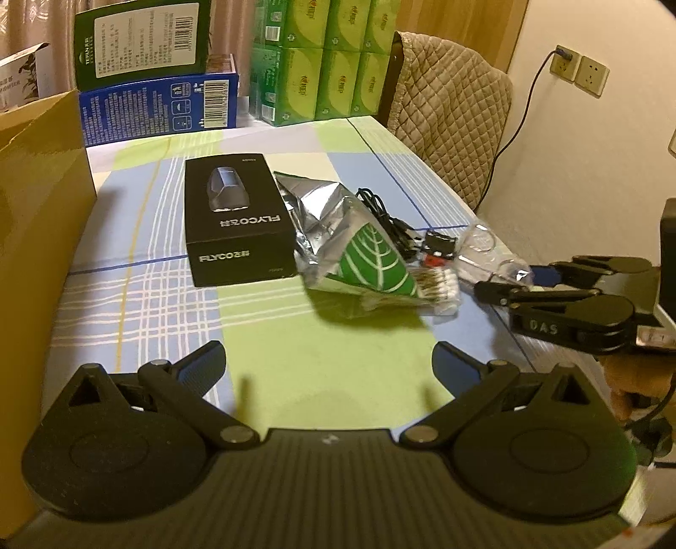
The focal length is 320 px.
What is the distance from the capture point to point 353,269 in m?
0.196

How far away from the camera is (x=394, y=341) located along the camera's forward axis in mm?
217

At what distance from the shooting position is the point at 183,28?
0.292m

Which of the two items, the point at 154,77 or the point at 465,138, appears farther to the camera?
the point at 465,138

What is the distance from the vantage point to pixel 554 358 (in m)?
0.220

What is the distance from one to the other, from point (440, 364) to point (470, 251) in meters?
0.165

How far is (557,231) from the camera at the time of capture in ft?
2.189

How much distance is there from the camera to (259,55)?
0.401 meters

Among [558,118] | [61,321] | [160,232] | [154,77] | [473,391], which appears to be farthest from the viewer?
[558,118]

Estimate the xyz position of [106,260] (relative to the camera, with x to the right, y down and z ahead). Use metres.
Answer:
(-0.192, -0.006, 0.222)

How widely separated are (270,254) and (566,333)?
202mm

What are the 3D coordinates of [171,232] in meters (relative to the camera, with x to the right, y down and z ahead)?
(-0.143, -0.031, 0.258)

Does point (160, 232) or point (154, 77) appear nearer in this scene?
point (160, 232)

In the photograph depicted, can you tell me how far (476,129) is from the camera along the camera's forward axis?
71.8 centimetres

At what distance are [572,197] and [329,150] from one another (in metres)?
0.639

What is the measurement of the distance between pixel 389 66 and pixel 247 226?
0.553 meters

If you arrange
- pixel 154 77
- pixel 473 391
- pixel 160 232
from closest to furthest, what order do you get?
pixel 473 391 < pixel 160 232 < pixel 154 77

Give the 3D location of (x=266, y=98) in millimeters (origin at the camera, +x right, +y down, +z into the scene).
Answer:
(-99, -266, 437)

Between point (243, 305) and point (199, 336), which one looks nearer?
point (199, 336)

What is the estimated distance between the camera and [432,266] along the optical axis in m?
0.242

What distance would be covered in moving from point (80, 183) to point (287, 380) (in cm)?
26.6

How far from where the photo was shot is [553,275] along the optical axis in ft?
0.720

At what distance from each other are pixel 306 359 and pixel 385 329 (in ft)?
0.206
